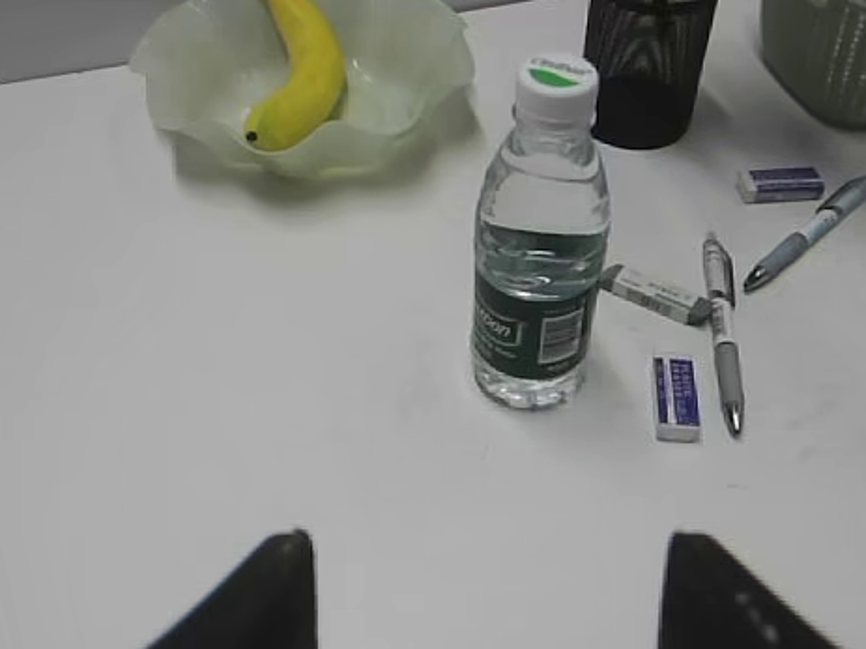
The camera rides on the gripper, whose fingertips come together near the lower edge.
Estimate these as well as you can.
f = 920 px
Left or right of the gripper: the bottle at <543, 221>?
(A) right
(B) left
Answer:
(A)
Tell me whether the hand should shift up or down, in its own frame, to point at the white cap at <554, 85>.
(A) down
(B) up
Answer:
(B)
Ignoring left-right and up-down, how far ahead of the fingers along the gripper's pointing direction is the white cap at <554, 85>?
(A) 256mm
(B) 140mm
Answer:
(A)
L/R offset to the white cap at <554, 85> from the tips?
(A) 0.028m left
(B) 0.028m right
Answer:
(B)
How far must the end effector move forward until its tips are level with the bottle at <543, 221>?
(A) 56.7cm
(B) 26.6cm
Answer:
(B)
